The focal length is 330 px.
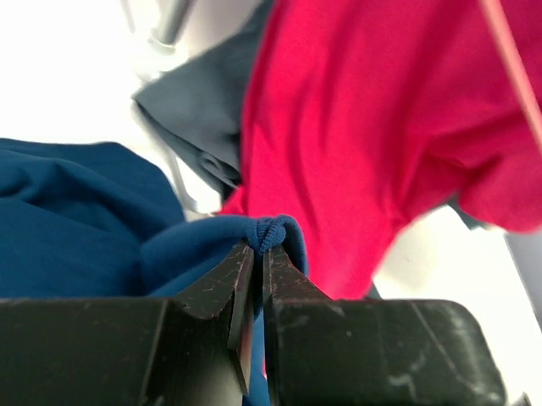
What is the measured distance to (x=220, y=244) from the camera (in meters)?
0.150

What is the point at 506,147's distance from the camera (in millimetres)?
287

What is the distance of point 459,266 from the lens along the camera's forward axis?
0.529 meters

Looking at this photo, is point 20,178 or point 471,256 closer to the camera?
point 20,178

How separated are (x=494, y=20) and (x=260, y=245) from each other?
0.295 m

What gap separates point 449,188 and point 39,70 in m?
0.421

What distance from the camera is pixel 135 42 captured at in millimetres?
341

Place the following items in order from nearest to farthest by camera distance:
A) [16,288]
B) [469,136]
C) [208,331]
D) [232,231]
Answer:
[208,331] < [232,231] < [16,288] < [469,136]

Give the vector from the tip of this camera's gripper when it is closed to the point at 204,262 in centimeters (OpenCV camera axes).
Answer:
(-2.8, 1.0, 1.1)

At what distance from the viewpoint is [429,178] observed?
1.162 feet

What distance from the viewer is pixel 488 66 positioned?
0.943 feet

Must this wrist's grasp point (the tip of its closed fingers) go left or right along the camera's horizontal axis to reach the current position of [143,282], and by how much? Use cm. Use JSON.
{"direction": "left", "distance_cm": 9.5}

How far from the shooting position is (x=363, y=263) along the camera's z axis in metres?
0.359

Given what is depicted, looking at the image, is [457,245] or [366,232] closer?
[366,232]

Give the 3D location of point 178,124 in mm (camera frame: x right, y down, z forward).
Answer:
(-95, -83, 330)

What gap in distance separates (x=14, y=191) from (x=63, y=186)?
0.100 feet

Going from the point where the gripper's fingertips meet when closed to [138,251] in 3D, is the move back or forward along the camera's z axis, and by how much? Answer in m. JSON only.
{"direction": "forward", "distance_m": 0.126}

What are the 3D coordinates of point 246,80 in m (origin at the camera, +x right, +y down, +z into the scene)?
(-0.034, -0.158, 0.411)

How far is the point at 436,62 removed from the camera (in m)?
0.308

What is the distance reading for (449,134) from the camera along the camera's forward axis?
311 millimetres

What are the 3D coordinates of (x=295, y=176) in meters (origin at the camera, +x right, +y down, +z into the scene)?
(0.023, -0.033, 0.344)

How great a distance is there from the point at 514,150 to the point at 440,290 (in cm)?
26.7

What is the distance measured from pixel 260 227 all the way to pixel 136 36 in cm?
31.9

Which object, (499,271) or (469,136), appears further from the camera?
(499,271)

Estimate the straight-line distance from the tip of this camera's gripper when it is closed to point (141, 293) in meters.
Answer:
0.149

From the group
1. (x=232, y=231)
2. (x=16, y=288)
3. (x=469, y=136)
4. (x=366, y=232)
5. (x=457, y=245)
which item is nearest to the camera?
(x=232, y=231)

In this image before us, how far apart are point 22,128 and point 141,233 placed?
13.6 cm
